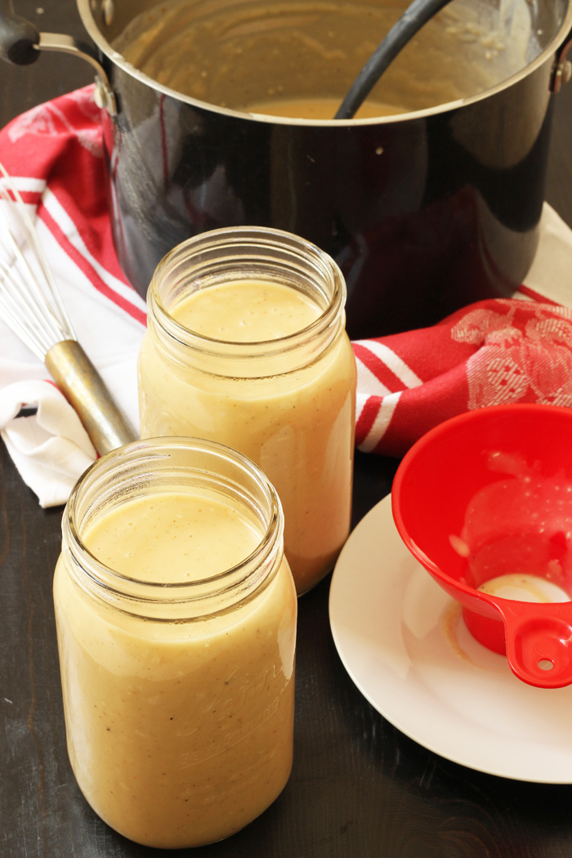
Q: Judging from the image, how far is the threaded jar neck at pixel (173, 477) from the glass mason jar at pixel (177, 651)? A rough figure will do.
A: 4 inches.
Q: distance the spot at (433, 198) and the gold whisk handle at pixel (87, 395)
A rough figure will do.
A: 9 inches.
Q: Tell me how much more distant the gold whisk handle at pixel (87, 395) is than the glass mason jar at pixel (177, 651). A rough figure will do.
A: 10 inches.
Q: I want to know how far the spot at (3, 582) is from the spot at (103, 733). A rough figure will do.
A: 7 inches.
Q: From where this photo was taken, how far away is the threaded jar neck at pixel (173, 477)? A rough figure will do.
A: 24 inches.
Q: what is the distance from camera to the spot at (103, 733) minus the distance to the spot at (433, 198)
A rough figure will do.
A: -9 inches.
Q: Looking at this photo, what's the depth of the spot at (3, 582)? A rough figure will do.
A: 30 inches.
